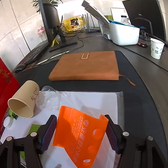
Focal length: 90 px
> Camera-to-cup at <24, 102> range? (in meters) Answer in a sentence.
The z-distance from the camera to the cup at <24, 102> is 0.155 metres.
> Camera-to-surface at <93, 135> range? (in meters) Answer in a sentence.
The z-distance from the camera to the surface at <93, 135> is 0.083 metres.
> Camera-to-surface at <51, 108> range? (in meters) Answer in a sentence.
The z-distance from the camera to the surface at <51, 108> is 0.198 metres.
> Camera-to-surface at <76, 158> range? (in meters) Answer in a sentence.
The z-distance from the camera to the surface at <76, 158> is 0.075 metres.
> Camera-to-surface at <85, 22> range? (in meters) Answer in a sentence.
The z-distance from the camera to the surface at <85, 22> is 0.968 metres.
